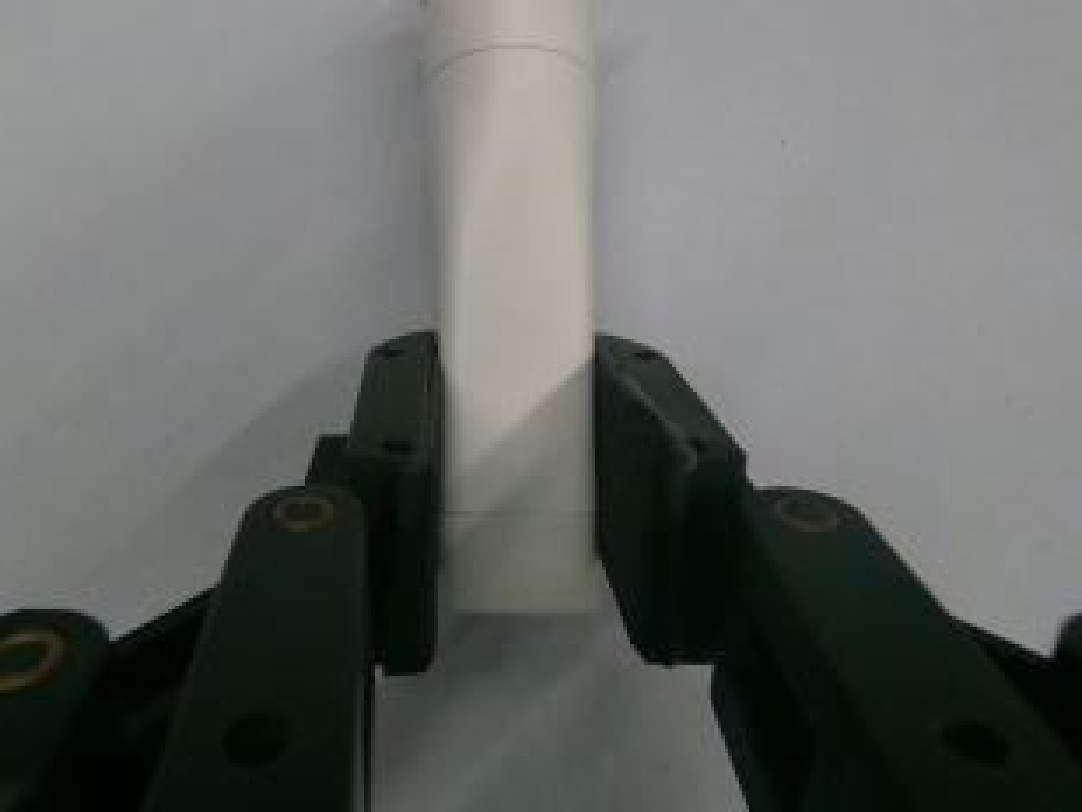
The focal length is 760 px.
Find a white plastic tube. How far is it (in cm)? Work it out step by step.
Position in the image: (505, 64)
Edge pixels: (442, 292), (590, 292)
Apparent size = 590 - 442 = 148 px
Real size ≈ 1.7 cm
Distance = focal length · real size / apparent size = 760 · 1.7 / 148 = 8.7 cm
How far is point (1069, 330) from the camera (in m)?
0.122
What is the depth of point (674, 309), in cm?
11.9
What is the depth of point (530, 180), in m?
0.085
